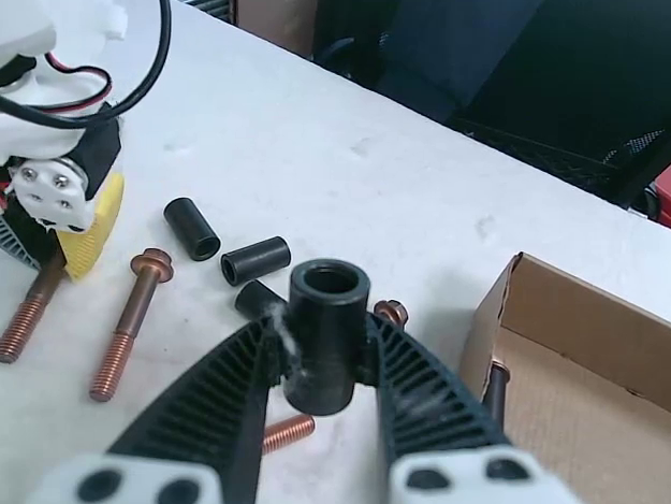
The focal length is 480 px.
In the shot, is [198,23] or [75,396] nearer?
[75,396]

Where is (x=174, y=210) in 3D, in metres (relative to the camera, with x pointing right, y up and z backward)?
(-0.085, 0.022, -0.259)

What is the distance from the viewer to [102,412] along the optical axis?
0.638ft

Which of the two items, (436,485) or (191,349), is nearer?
(436,485)

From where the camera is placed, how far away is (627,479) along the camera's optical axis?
235 mm

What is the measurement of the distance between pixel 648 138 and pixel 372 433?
0.57 meters

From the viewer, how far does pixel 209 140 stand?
1.104ft

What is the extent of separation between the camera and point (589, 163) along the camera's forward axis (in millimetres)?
643

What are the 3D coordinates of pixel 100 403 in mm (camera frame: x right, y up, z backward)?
(-94, -61, -197)

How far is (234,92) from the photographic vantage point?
0.39 meters

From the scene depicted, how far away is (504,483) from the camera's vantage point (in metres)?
0.07

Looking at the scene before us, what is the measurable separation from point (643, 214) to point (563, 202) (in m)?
0.42

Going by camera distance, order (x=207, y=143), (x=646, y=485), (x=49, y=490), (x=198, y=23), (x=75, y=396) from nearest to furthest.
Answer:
(x=49, y=490) < (x=75, y=396) < (x=646, y=485) < (x=207, y=143) < (x=198, y=23)

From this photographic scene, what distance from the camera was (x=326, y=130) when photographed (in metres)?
0.39

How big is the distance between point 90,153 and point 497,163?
34.0cm

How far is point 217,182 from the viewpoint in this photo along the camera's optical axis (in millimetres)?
308

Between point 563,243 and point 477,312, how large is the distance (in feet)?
0.41

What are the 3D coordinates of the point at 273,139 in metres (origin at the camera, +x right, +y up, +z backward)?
(-0.046, 0.083, -0.359)

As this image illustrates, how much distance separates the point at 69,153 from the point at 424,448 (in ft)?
0.48

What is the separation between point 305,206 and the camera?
0.31 meters

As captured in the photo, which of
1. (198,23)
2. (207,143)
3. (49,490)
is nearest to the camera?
(49,490)

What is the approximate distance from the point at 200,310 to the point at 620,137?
1.902 ft

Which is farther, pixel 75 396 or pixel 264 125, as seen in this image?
pixel 264 125
